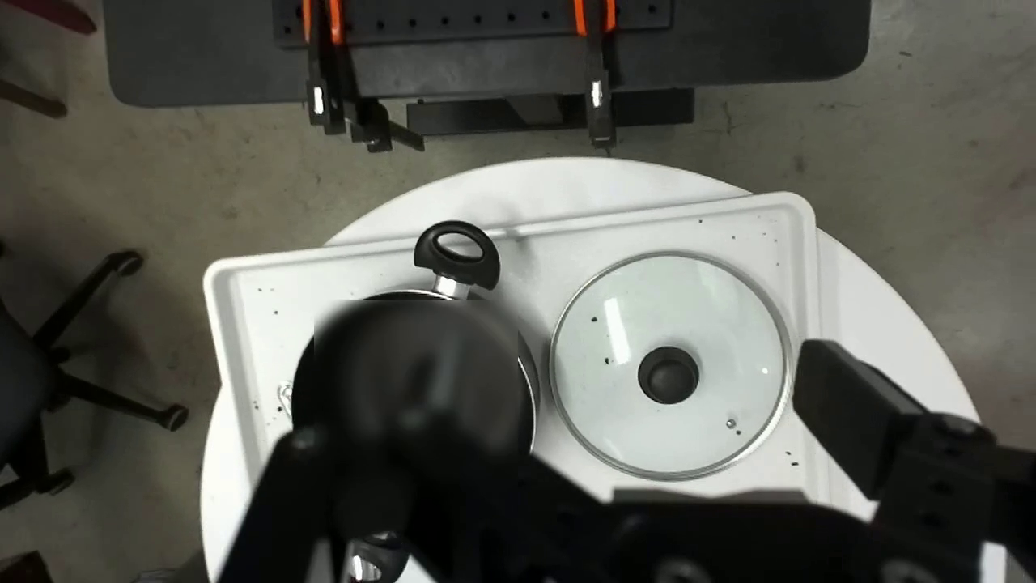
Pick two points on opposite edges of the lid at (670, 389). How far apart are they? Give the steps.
Actual size ≈ 24.9 cm
Opposite edges: (670, 253), (670, 478)
Size in pixels = 478 - 253 = 225 px
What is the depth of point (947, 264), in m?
1.27
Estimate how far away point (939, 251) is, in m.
1.27
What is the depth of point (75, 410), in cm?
172.6
